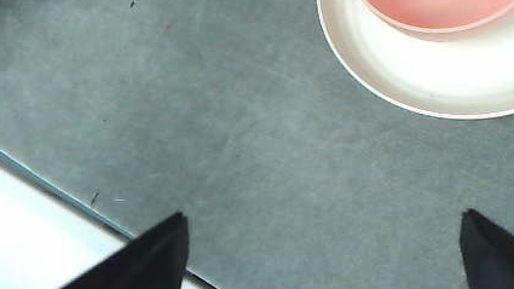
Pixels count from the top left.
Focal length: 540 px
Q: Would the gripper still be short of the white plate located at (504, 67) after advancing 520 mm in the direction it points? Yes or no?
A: No.
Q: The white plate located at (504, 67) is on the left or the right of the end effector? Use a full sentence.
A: The side of the gripper that the white plate located at (504, 67) is on is the right.
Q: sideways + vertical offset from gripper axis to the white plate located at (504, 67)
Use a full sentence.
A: To line the gripper up with the white plate located at (504, 67) in its own frame, it should move 116 mm to the right and 36 mm down.
